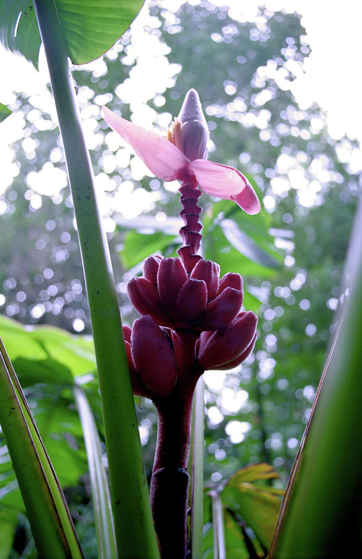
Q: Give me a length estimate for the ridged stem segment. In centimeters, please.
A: roughly 7.5 centimetres
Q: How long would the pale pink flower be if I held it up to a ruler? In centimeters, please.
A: roughly 14.7 centimetres
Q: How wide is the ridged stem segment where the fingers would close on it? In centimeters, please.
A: roughly 1.6 centimetres
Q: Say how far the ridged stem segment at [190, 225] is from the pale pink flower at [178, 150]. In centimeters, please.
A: roughly 6.0 centimetres
